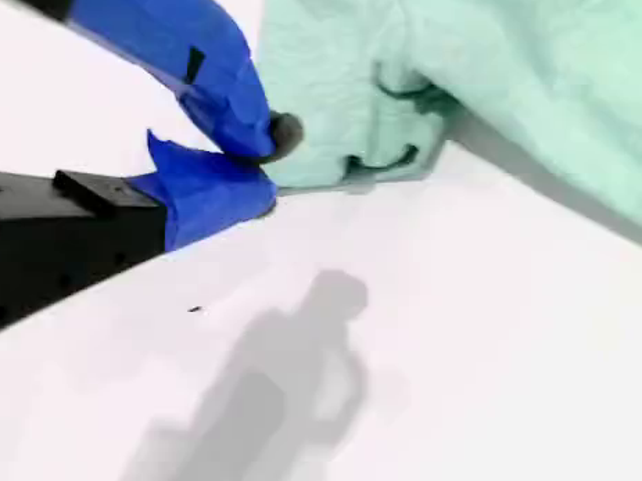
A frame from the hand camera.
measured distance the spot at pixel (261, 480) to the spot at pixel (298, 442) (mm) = 14
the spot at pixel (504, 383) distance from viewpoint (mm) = 143
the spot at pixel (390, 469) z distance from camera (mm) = 147
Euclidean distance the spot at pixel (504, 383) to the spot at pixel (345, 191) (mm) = 83
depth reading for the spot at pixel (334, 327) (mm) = 172
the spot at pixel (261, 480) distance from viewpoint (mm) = 161
